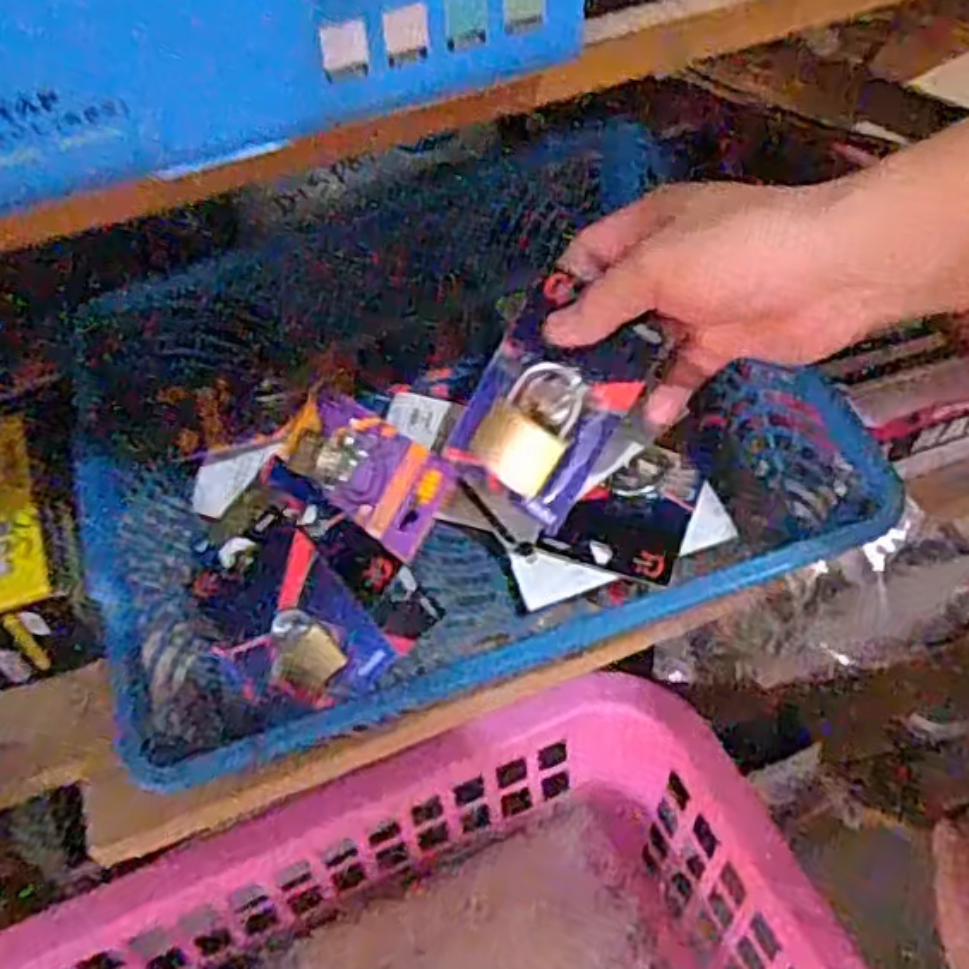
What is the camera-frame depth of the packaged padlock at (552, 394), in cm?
37.7
